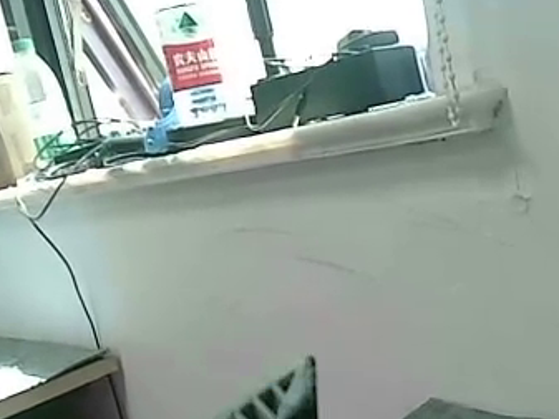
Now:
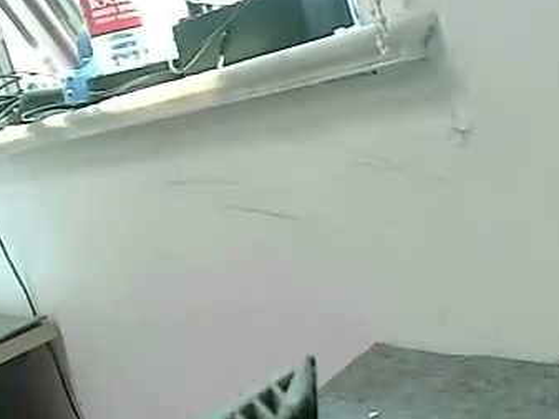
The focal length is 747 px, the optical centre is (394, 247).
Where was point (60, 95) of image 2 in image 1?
[141, 143]
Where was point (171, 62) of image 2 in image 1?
[248, 118]
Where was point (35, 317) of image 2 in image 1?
[99, 349]
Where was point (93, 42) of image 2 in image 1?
[175, 95]
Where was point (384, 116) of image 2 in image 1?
[448, 181]
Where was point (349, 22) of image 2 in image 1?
[419, 89]
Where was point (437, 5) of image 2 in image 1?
[507, 82]
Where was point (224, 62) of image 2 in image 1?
[299, 121]
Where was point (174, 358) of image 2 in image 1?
[230, 399]
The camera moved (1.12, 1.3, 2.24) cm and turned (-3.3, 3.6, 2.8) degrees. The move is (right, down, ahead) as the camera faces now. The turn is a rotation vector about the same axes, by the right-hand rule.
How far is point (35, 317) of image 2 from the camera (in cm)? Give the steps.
In image 1: (99, 349)
Lens distortion: small
Corrected for the turn = (99, 349) rotated by (3.3, -3.6, -2.8) degrees = (50, 323)
Parallax in x = 50 - 35 = 15 px
Pixels from centre = 50 - 394 = -344 px
Depth = (focal length * move right - pixels from centre * move ahead) / parallax = (747 * 1.12 - (-344) * 2.24) / 15 = (836.64 - (-770.56)) / 15 = 1607.2 / 15 = 107.1 cm
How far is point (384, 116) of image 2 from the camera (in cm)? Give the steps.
In image 1: (448, 181)
Lens distortion: small
Corrected for the turn = (448, 181) rotated by (3.3, -3.6, -2.8) degrees = (397, 136)
Parallax in y = 136 - 116 = 20 px
Pixels from centre = 136 - 247 = -111 px
Depth = (focal length * move down - pixels from centre * move ahead) / parallax = (747 * 1.3 - (-111) * 2.24) / 20 = (971.1 - (-248.64)) / 20 = 1219.74 / 20 = 61.0 cm
